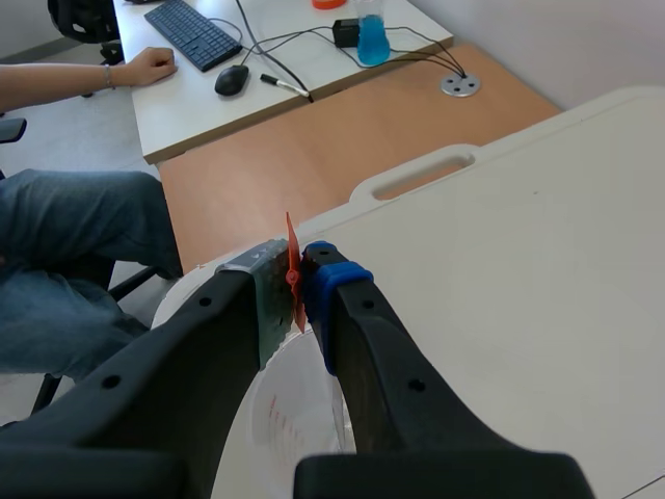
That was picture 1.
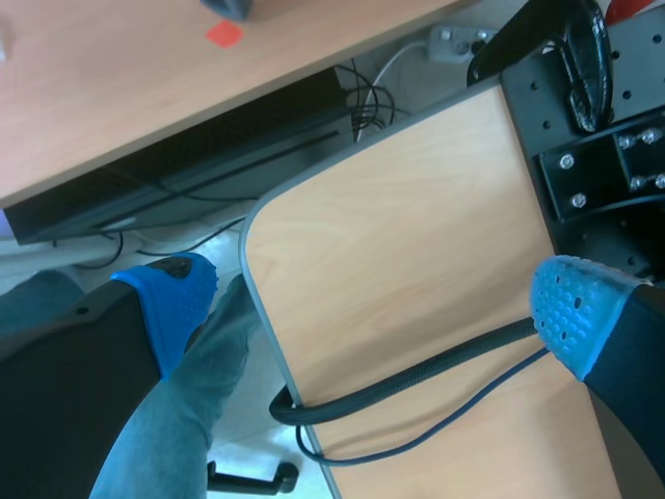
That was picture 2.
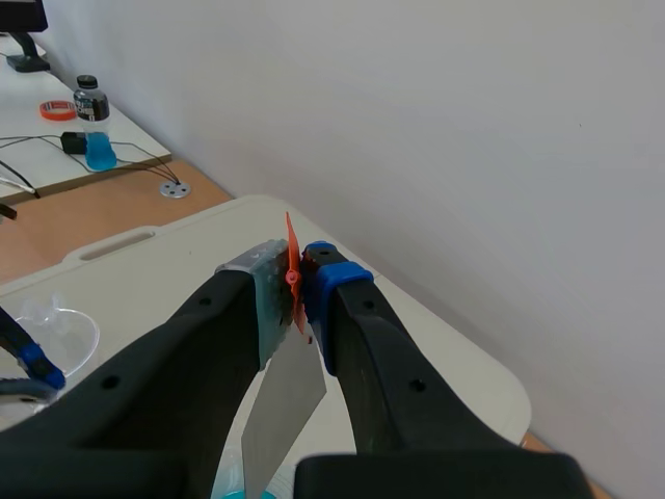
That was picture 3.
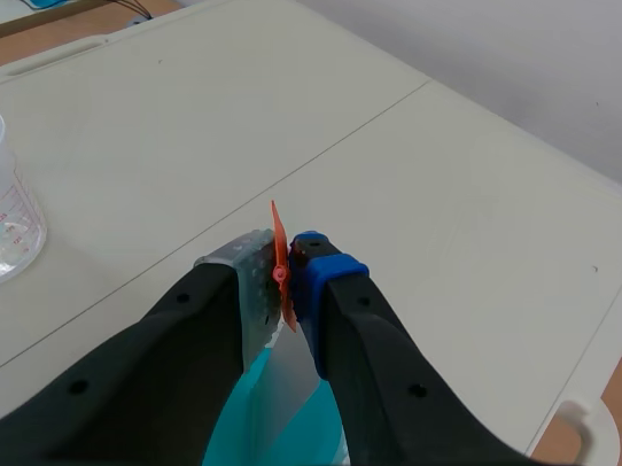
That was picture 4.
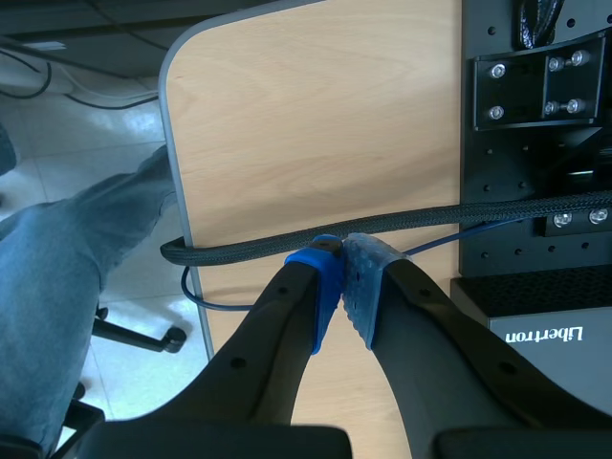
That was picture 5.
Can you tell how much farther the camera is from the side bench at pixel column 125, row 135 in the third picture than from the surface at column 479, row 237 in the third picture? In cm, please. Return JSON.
{"answer_cm": 48.8}
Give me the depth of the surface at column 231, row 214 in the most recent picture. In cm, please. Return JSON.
{"answer_cm": 32.9}
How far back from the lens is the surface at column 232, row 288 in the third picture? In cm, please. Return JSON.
{"answer_cm": 9.6}
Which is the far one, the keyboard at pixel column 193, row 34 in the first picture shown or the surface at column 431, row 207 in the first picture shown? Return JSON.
{"answer": "keyboard at pixel column 193, row 34 in the first picture shown"}
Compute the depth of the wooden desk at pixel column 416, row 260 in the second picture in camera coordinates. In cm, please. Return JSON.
{"answer_cm": 33.4}
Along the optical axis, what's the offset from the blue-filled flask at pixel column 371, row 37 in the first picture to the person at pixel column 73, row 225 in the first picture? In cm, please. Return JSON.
{"answer_cm": 15.1}
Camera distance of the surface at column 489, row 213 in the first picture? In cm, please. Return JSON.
{"answer_cm": 33.8}
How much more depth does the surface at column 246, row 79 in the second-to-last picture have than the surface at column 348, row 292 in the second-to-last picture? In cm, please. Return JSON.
{"answer_cm": 35.6}
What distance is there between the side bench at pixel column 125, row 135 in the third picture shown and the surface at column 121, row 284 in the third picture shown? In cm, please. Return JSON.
{"answer_cm": 79.6}
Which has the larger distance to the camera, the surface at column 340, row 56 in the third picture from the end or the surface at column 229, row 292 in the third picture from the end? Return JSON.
{"answer": "surface at column 340, row 56 in the third picture from the end"}
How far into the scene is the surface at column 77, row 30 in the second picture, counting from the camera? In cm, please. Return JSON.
{"answer_cm": 34.1}
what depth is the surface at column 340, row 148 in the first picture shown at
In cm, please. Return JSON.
{"answer_cm": 73.0}
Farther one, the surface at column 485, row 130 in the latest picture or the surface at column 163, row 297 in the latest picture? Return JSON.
{"answer": "surface at column 163, row 297 in the latest picture"}
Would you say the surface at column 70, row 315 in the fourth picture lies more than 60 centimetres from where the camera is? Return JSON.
{"answer": false}
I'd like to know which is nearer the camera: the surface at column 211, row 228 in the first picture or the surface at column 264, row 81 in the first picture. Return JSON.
{"answer": "surface at column 211, row 228 in the first picture"}
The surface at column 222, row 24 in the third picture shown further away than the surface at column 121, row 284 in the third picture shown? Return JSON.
{"answer": true}
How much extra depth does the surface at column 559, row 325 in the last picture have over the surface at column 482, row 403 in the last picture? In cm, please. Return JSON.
{"answer_cm": 21.9}
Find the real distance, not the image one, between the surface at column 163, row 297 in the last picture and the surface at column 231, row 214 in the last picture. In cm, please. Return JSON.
{"answer_cm": 98.7}
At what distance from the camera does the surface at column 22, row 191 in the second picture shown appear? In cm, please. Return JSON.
{"answer_cm": 36.4}
